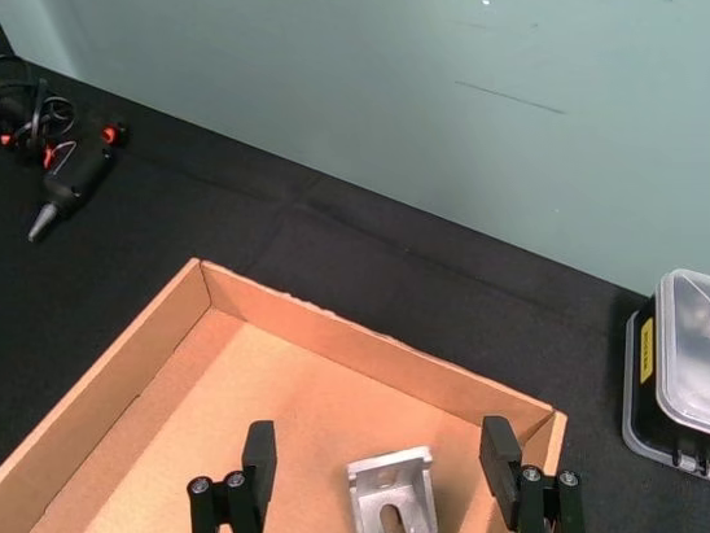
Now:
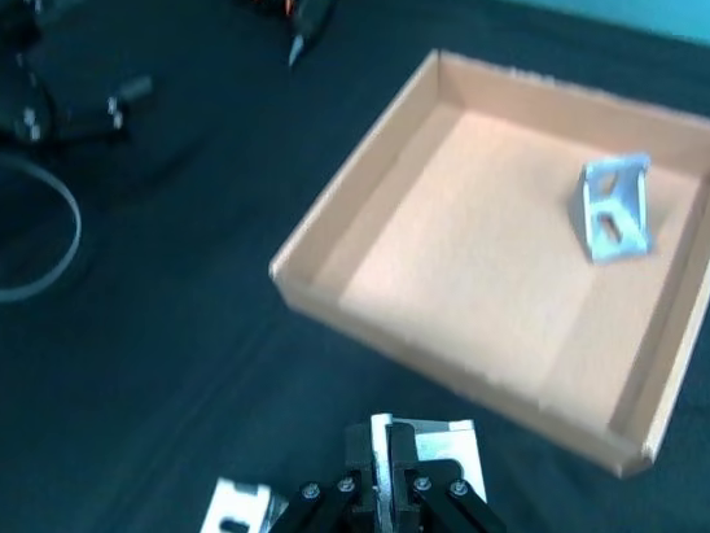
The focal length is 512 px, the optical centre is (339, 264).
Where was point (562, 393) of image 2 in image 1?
out of view
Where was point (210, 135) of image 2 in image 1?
out of view
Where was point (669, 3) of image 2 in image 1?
[501, 165]
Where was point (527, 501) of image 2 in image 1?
out of view
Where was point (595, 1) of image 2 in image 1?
[435, 155]
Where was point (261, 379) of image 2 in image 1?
out of view
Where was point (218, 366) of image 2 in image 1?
out of view
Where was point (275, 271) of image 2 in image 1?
out of view
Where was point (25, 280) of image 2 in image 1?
out of view
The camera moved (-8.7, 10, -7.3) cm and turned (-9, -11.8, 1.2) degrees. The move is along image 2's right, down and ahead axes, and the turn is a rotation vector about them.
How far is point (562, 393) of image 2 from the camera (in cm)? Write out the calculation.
Same point in image 1: out of view, so can't triangulate
Depth ≈ 26.0 cm
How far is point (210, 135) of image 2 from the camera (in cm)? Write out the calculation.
Same point in image 1: out of view, so can't triangulate
Depth ≈ 40.1 cm
